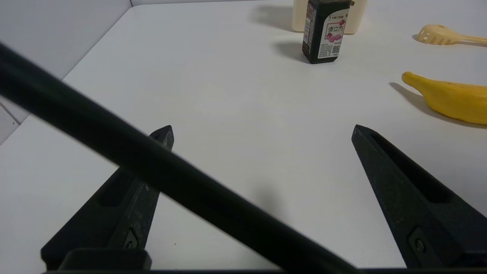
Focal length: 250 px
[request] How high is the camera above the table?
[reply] 17.2 cm
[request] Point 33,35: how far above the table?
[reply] 6.0 cm
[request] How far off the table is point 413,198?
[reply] 10.0 cm
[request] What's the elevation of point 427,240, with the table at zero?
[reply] 9.6 cm
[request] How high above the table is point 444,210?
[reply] 10.4 cm
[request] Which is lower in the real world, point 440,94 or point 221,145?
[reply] point 221,145
